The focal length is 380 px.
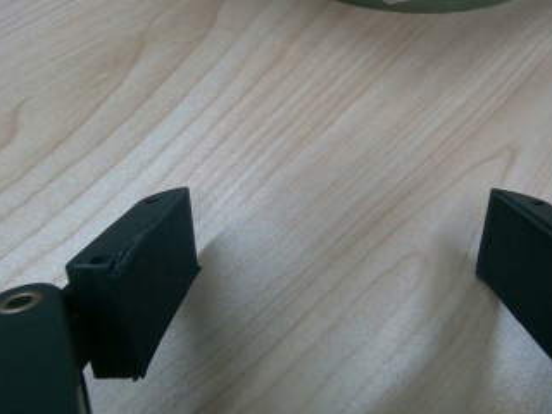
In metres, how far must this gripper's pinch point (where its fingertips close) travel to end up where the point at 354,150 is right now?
0.026

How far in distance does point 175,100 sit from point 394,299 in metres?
0.095

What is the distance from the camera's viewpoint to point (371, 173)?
0.112 m

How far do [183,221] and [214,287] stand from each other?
24 mm

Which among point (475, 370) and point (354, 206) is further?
point (354, 206)

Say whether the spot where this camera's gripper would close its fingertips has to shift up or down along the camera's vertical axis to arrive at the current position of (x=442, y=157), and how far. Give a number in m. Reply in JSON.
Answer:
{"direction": "up", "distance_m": 0.023}

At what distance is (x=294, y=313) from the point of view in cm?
9.6

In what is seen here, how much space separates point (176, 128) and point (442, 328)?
9.9 cm

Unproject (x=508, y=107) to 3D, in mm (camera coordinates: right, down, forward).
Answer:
(79, -34, 120)

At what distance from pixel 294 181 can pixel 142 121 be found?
0.055 meters

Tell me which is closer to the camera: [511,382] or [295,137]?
[511,382]

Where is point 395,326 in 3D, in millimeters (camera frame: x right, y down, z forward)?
(30, 30, 92)

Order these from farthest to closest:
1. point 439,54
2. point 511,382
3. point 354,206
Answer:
point 439,54
point 354,206
point 511,382

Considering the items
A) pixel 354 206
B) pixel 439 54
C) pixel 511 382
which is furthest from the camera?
pixel 439 54

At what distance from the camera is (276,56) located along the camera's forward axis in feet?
0.450

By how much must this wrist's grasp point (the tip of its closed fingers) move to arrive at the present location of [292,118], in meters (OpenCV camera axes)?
(-0.013, -0.037, 0.012)

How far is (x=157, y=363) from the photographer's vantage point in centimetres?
9.4

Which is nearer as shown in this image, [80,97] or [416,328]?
[416,328]

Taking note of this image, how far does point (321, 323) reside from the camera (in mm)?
94

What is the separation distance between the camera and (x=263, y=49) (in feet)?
0.456

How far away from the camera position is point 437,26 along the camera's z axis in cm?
13.9

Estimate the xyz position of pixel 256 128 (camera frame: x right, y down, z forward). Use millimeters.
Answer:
(-6, -26, 123)

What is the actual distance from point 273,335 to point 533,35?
14.5 cm

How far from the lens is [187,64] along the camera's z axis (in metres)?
0.138

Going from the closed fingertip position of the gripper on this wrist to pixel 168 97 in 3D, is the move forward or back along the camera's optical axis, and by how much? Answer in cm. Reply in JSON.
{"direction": "forward", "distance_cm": 1.9}

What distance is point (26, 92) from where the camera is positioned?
13.7 centimetres
